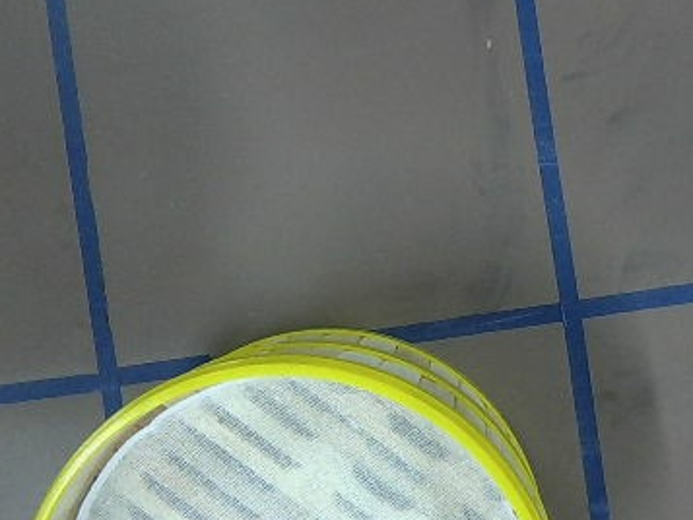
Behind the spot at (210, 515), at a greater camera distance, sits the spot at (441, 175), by 62 millimeters.
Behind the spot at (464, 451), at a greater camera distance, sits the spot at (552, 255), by 76 millimeters.
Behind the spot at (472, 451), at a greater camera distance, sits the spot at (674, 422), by 108 millimeters.
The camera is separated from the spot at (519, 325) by 463 millimeters.
